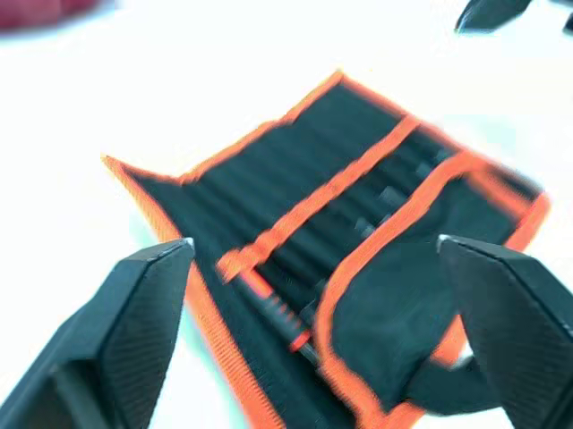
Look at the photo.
Question: Which would the camera see as farther away: the red grip at pixel (278, 310) or pixel (551, 277)?
Answer: the red grip at pixel (278, 310)

Question: Based on this photo, what's the distance between pixel (429, 371) and pixel (181, 206)? [cm] A rough figure will do.
Answer: roughly 15 cm

Question: At what distance from the camera does pixel (299, 164) appear? [cm] A rough figure will do.
Answer: roughly 22 cm

Question: Range to pixel (208, 219)? [cm] A rough figure will do.
Answer: roughly 20 cm

Question: How far away does pixel (429, 371) sit from the point where this was shot? [cm] A rough figure will do.
Answer: roughly 15 cm

Question: how far between pixel (251, 46) and the red grip at pixel (278, 310)
[cm] A rough figure will do.
Answer: roughly 25 cm

